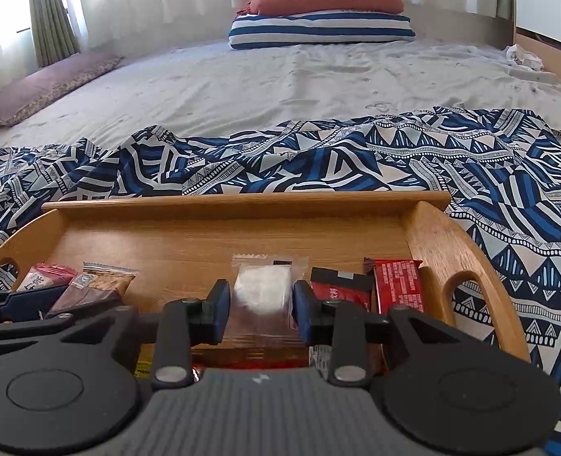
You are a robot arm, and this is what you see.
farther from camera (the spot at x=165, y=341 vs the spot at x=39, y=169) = the spot at x=39, y=169
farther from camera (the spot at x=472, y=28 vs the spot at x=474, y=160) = the spot at x=472, y=28
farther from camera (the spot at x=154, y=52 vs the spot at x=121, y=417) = the spot at x=154, y=52
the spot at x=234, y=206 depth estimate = 9.0 inches
